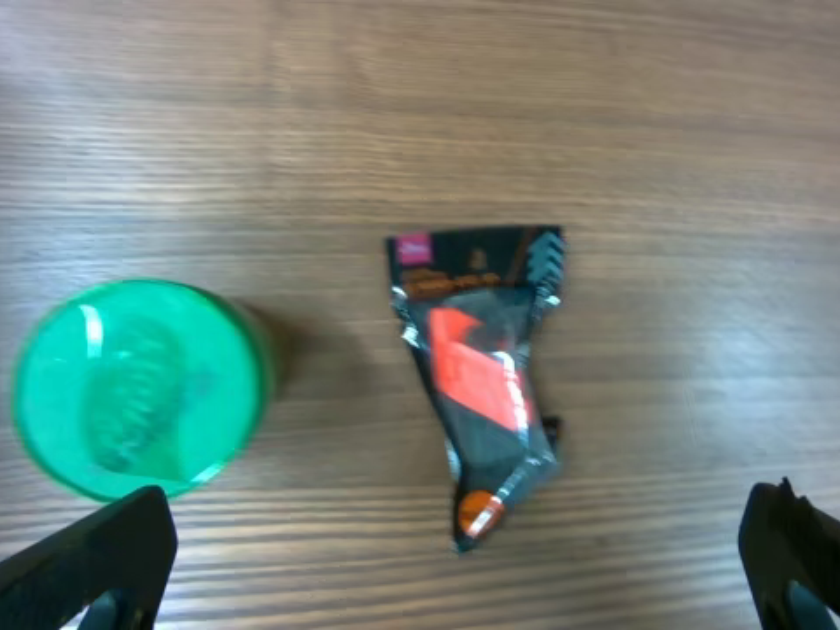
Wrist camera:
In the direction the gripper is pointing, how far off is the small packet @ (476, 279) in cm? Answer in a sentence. The axial distance from the jaws to the small packet is 17.0 centimeters.
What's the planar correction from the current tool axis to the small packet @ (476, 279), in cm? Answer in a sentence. Move the gripper 0.8 centimeters to the right and 2.6 centimeters down.
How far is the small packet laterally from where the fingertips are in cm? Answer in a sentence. The TCP must translate sideways to align with the small packet, by 0.8 centimeters to the right.
